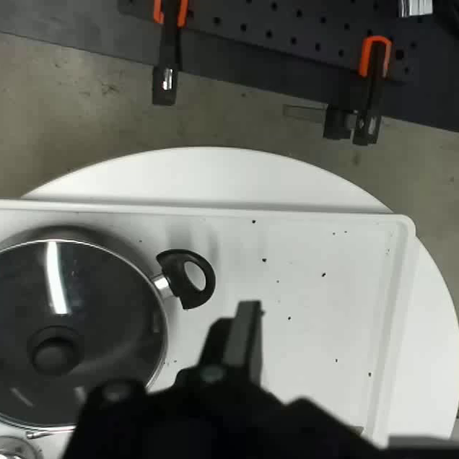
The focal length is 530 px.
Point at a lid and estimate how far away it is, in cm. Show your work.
Location: (80, 311)
Edge pixels: (5, 249), (82, 386)
Size in pixels = √((82 − 5)² + (386 − 249)²) = 157 px
Physical size ≈ 19.7 cm
Depth = focal length × physical size ÷ size in pixels = 530 × 19.7 ÷ 157 = 66.5 cm
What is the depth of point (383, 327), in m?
0.855
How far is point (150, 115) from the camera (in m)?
1.438
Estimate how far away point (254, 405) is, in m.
0.105
